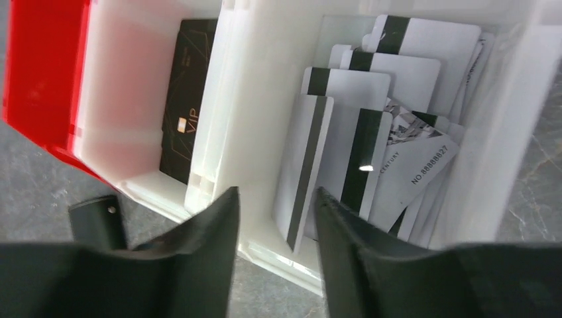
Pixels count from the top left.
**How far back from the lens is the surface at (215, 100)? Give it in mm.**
~140 mm.

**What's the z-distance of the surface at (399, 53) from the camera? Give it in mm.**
~162 mm.

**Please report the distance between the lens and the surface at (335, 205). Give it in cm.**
~11.3 cm.

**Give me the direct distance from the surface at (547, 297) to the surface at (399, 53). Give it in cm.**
~15.7 cm.

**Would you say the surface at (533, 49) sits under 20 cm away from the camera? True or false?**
True.

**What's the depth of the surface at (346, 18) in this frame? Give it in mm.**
~183 mm.

